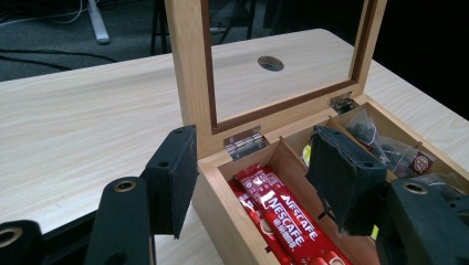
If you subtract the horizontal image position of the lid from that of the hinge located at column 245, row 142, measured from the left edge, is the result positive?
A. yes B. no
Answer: B.
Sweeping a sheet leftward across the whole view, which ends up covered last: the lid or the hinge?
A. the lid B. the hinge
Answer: B.
